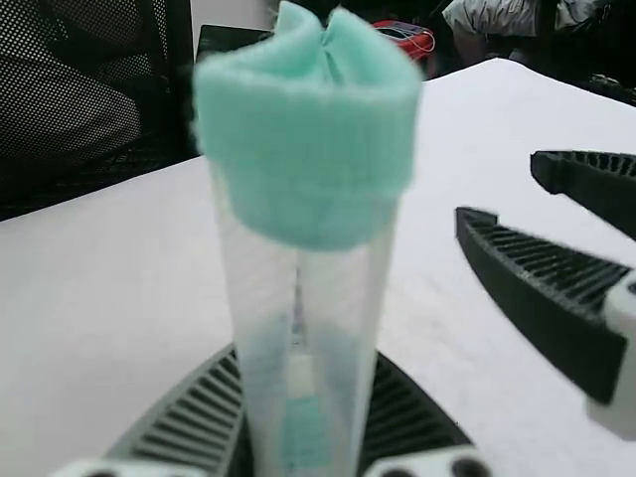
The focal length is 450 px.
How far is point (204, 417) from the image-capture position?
87mm

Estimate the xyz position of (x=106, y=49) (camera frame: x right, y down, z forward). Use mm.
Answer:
(-234, -213, 500)

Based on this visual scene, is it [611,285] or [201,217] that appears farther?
[201,217]

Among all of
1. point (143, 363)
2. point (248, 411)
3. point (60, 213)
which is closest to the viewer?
point (248, 411)

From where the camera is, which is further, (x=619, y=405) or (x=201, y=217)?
(x=201, y=217)

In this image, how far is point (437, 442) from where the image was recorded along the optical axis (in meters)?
0.080

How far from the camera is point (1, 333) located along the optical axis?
289 millimetres

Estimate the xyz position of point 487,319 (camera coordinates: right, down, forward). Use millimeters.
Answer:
(109, 51, 290)

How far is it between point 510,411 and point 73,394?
244mm

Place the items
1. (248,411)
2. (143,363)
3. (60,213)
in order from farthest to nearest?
1. (60,213)
2. (143,363)
3. (248,411)

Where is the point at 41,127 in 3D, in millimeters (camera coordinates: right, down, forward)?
(-316, -130, 514)

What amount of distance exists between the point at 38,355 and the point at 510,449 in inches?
10.87

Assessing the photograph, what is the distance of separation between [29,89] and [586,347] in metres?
0.569

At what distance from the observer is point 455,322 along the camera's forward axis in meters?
0.288

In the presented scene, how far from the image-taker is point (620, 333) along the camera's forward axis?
95mm

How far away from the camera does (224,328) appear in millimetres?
283

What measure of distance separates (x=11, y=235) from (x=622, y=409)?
0.408m

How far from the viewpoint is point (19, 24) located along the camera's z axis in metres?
0.451

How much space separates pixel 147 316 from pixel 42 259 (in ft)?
0.361

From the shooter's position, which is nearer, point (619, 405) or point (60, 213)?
point (619, 405)

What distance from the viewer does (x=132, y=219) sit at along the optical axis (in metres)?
0.365

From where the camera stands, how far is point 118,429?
240 millimetres

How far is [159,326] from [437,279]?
19.0cm
